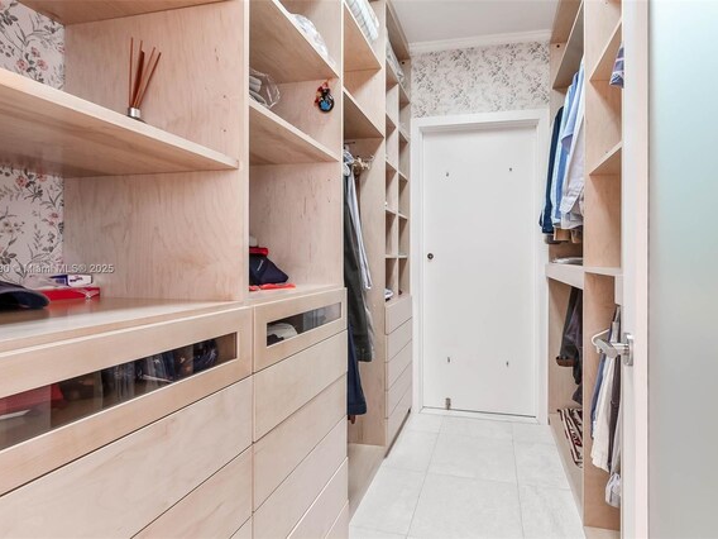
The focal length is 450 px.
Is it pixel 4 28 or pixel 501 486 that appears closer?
pixel 4 28

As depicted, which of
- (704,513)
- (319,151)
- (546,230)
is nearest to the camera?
(704,513)

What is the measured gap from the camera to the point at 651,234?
875 millimetres

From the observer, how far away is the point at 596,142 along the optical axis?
1.65 meters

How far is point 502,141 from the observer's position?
3.04m

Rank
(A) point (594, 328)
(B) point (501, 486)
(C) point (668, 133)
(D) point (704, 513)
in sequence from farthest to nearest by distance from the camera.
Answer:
1. (B) point (501, 486)
2. (A) point (594, 328)
3. (C) point (668, 133)
4. (D) point (704, 513)

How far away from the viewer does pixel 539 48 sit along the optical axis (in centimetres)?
290

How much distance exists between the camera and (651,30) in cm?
87

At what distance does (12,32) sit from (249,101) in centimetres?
49

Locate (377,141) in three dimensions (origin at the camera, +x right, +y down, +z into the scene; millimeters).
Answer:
(94, -663, 2307)

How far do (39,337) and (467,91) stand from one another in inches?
118

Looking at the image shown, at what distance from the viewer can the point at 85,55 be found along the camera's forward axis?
1.02 m

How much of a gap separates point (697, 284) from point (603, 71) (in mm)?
1216

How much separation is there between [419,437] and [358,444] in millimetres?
447

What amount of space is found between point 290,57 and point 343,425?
120 centimetres

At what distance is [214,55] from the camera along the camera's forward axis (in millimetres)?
963

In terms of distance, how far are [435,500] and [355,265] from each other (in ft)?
3.63

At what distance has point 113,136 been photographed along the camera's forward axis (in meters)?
0.72

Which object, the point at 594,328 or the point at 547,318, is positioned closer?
the point at 594,328

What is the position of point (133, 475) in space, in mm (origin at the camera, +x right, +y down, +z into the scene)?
(-330, 301, 651)

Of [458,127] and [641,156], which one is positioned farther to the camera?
[458,127]

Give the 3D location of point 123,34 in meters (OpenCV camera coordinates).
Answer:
(-0.53, -0.53, 1.00)

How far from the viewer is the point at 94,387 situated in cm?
62
